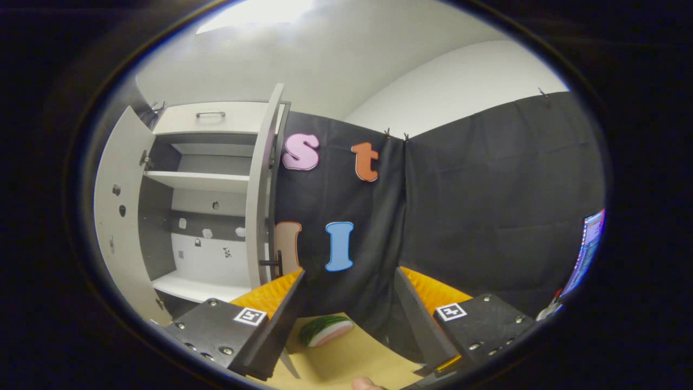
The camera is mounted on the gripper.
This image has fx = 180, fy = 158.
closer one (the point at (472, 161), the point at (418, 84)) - The point at (472, 161)
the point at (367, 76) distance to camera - 1321 mm
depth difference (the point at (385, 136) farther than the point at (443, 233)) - 294 mm
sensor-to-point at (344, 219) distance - 923 mm
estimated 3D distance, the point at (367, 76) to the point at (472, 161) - 1411 mm
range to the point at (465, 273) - 620 mm
